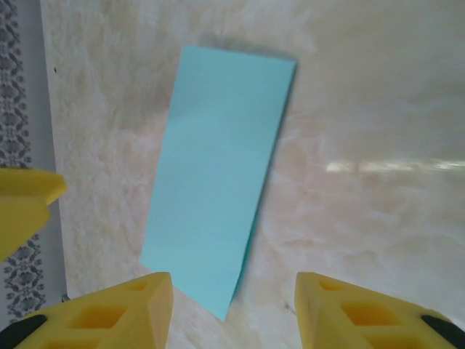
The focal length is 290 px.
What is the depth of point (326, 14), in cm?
15.5
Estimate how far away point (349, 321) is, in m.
0.06
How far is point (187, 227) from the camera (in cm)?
25.4
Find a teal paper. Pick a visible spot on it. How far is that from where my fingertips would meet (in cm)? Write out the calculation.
Where the fingertips would meet: pixel (234, 285), depth ~ 9.3 cm
Teal paper: pixel (229, 94), depth ~ 21.2 cm
Forward = object depth - fingertip depth = 21.2 - 9.3 = 11.9 cm
Right of the fingertips ~ -0.3 cm
Down from the fingertips ~ -9.7 cm
Straight-line distance = sqrt(forward**2 + right**2 + down**2) = sqrt(11.9**2 + (-0.3)**2 + (-9.7)**2) = 15.4 cm
